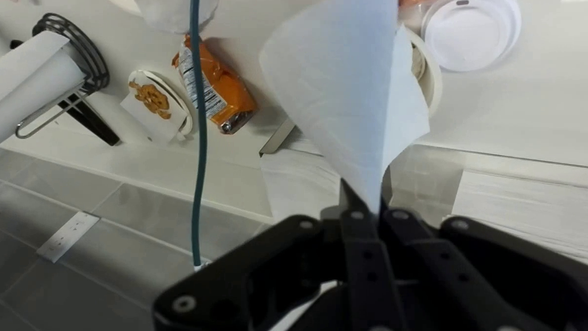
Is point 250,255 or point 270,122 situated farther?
point 270,122

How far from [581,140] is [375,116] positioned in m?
0.361

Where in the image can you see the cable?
(200, 102)

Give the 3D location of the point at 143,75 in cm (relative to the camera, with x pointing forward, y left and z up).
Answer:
(67.2, 28.1, 16.8)

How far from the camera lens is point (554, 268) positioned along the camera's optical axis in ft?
0.324

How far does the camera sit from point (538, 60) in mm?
359

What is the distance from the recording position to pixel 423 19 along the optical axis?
1.236 feet

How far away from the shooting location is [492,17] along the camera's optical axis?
341 mm

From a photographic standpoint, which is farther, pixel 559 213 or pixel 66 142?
pixel 66 142

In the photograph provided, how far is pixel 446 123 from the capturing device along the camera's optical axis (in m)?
0.455

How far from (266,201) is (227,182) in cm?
11.5

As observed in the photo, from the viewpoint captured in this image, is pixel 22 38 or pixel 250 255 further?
pixel 22 38

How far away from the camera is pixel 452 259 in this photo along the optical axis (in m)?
0.096

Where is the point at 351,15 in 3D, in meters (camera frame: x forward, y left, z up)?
(0.150, -0.024, 0.062)

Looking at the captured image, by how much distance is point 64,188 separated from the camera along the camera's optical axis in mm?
873

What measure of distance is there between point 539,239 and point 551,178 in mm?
96

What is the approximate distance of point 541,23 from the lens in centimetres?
33.7

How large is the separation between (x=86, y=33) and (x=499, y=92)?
71.0 centimetres
